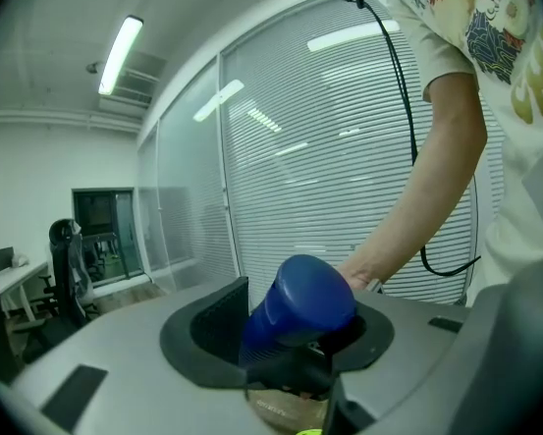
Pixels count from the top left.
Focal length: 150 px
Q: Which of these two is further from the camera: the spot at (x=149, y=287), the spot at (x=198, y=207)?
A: The spot at (x=149, y=287).
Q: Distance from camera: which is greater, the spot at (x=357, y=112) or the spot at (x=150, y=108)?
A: The spot at (x=150, y=108).
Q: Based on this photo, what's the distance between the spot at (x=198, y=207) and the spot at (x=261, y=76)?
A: 1.001 metres.
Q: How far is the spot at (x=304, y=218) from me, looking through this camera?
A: 0.664 metres.
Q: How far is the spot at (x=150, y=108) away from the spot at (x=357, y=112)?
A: 3.004 metres.
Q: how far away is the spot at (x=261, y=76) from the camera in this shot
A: 0.667 metres.
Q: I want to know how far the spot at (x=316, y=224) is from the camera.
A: 0.639 metres.
